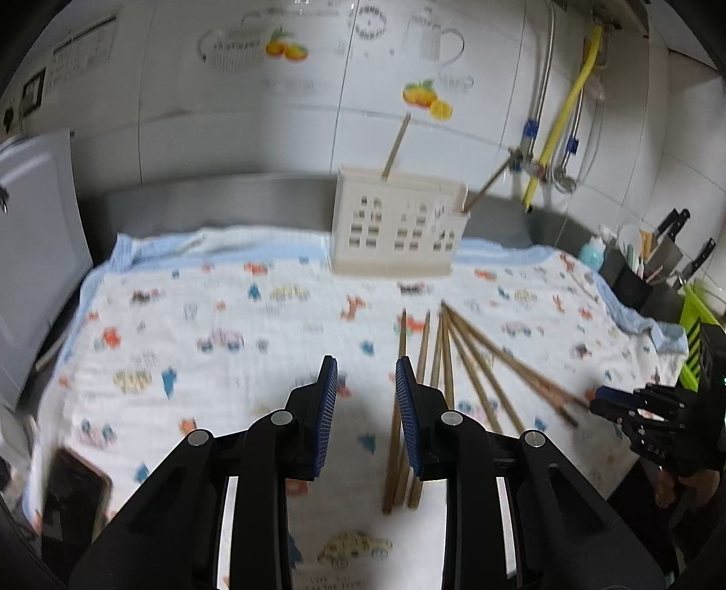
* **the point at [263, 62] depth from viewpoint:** 11.1 in.
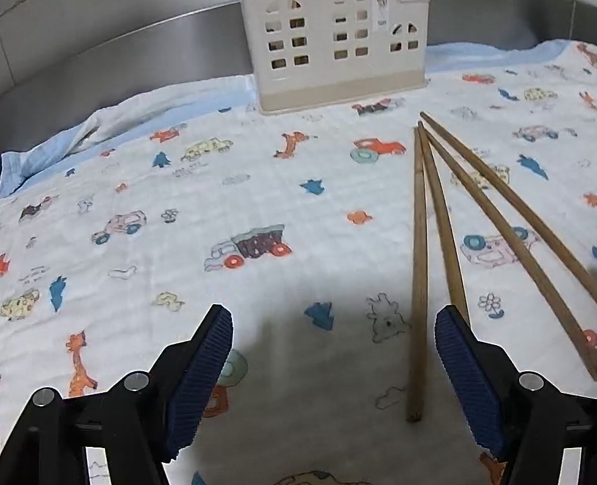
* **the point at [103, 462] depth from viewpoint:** 5.1 in.
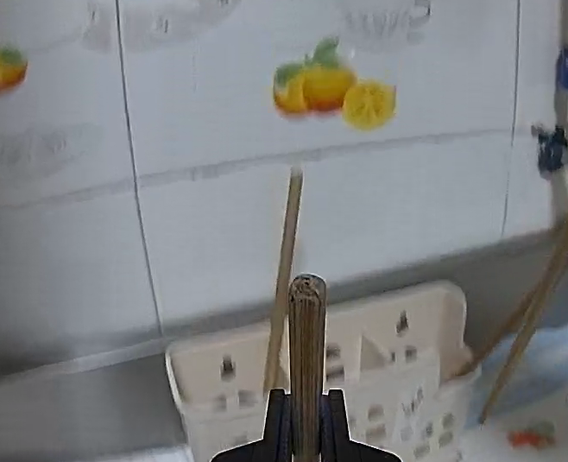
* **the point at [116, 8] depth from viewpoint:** 11.8 in.
